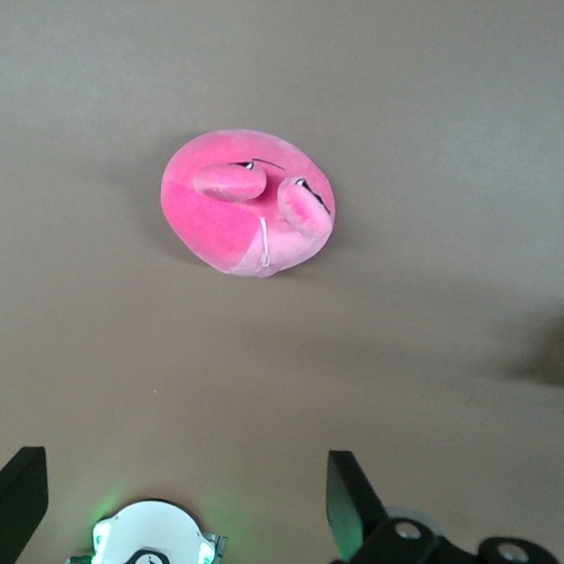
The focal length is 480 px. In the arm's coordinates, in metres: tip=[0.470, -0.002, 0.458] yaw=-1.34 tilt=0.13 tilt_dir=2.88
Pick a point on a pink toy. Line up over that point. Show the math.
Pink toy: at (247, 202)
Spot straight below the gripper: (231, 276)
Gap right in the image: about 0.022 m
Gap up in the image: about 0.092 m
Image right, in the arm's axes = (cos(yaw), sin(yaw)) = (cos(-1.34), sin(-1.34)) = (0.229, -0.973)
Image up, in the arm's axes = (-sin(yaw), cos(yaw)) = (0.973, 0.229)
Move = gap right * image right + gap up * image up = 0.022 * (0.229, -0.973) + 0.092 * (0.973, 0.229) = (0.095, 0.000) m
New position = tip + move = (0.470, -0.002) + (0.095, 0.000) = (0.565, -0.002) m
Distance to move = sqrt(0.095^2 + 0.000^2) = 0.095 m
Already lined up (within 0.02 m)? 0.095 >= 0.02, so no
